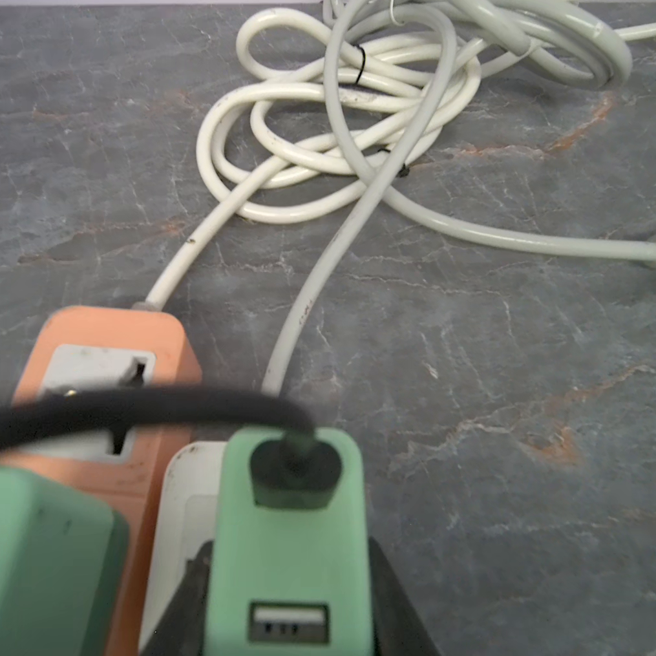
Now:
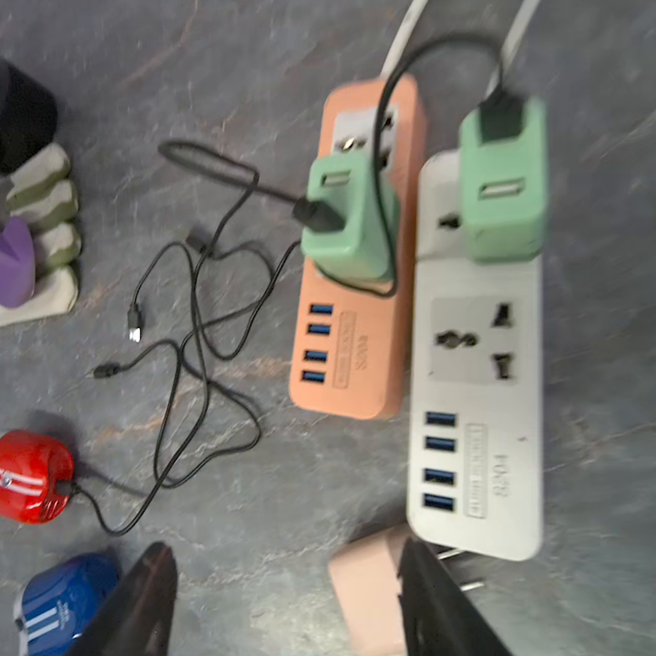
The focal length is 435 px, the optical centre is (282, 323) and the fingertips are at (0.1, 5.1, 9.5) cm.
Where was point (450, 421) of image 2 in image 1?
out of view
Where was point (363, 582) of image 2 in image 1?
out of view
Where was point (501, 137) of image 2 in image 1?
[293, 498]
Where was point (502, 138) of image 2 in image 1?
[294, 499]
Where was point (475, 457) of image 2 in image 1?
out of view
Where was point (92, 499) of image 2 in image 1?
out of view
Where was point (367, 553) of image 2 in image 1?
out of view
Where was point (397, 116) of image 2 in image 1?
[153, 367]
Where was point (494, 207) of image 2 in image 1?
out of view
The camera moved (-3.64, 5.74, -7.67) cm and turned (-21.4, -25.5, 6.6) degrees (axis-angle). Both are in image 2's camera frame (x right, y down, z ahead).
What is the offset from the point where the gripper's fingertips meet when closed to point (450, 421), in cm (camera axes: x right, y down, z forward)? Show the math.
In image 1: out of view, so can't triangulate
Depth ≈ 18.3 cm
Right of the camera ≈ 7.0 cm
Down from the camera ≈ 3.9 cm
From the fingertips = (right, down, depth) − fingertips = (7.0, 3.9, 18.3) − (0.1, 5.1, 9.5) = (6.9, -1.2, 8.8) cm
Would closing now pinch that exact spot? no
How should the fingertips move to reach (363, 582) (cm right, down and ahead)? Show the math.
In image 1: out of view, so can't triangulate
Depth ≈ 19.1 cm
Right of the camera ≈ 3.5 cm
Down from the camera ≈ 10.6 cm
From the fingertips = (right, down, depth) − fingertips = (3.5, 10.6, 19.1) − (0.1, 5.1, 9.5) = (3.4, 5.5, 9.6) cm
Would closing now pinch that exact spot? no
